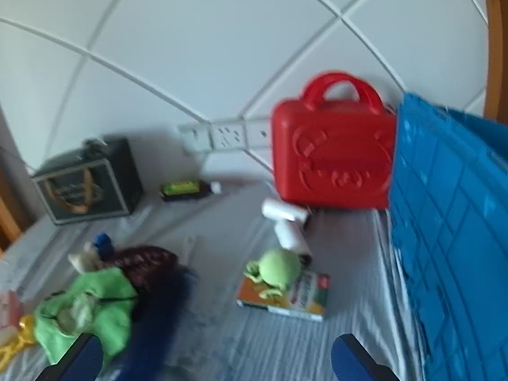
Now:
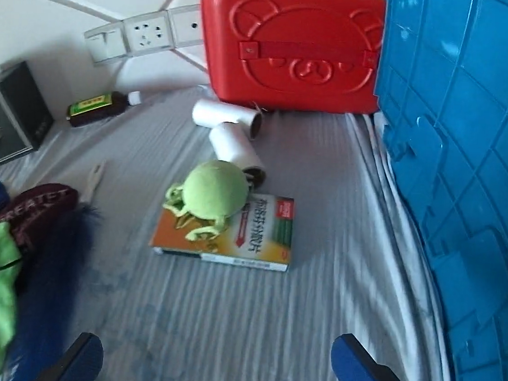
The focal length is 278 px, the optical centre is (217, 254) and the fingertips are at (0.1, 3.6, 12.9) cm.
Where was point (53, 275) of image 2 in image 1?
[162, 311]
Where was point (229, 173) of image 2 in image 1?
[290, 257]
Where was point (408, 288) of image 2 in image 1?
[402, 333]
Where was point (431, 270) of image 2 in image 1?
[420, 322]
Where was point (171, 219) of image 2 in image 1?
[250, 284]
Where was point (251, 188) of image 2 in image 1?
[303, 267]
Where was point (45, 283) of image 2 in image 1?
[155, 316]
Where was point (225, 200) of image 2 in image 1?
[286, 274]
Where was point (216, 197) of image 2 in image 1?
[281, 271]
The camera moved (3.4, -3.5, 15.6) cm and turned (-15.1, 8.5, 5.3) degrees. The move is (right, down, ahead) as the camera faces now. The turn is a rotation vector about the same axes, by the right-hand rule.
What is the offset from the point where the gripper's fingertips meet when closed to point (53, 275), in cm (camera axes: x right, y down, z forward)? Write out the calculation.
Match in image 1: (162, 311)
Lens distortion: too large to triangulate
Estimated depth ~ 27.7 cm
Right of the camera ~ -18.7 cm
Down from the camera ~ 2.4 cm
Offset = (right, down, depth) - fingertips = (-18.7, 2.4, 27.7) - (0.1, 3.6, 12.9) = (-18.8, -1.2, 14.8) cm
Between the fingers? no
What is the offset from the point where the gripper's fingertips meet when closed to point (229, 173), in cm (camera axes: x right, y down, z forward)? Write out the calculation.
Match in image 1: (290, 257)
Lens distortion: too large to triangulate
Estimated depth ~ 26.1 cm
Right of the camera ~ 1.1 cm
Down from the camera ~ -7.8 cm
Offset = (right, down, depth) - fingertips = (1.1, -7.8, 26.1) - (0.1, 3.6, 12.9) = (1.0, -11.4, 13.2) cm
Between the fingers? no
